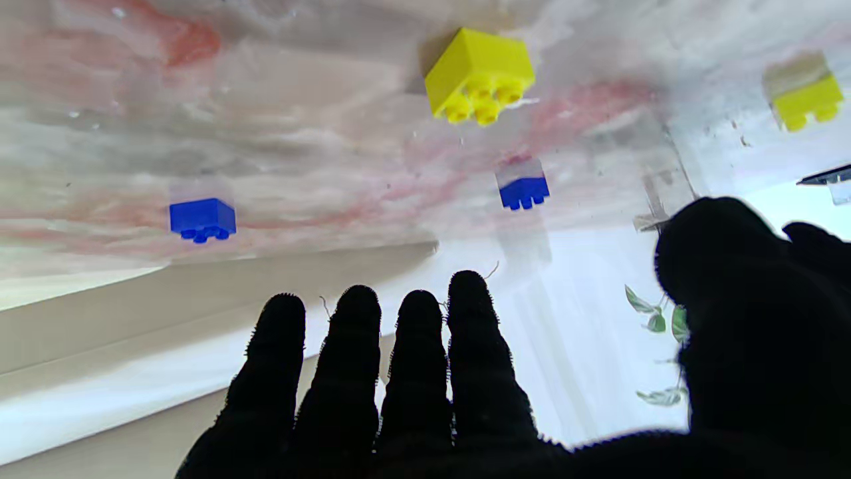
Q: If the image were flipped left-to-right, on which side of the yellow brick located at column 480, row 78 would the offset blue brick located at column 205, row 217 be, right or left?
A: right
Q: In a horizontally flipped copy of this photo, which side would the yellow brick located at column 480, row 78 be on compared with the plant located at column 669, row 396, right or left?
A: right
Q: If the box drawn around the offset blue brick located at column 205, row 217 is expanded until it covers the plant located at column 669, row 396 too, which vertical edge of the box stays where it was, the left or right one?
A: left
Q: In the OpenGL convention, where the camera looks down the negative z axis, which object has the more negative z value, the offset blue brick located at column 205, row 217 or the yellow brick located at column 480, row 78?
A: the offset blue brick
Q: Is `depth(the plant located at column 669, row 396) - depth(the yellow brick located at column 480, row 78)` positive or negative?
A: positive
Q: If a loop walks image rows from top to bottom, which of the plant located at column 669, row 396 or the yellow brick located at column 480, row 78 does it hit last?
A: the plant
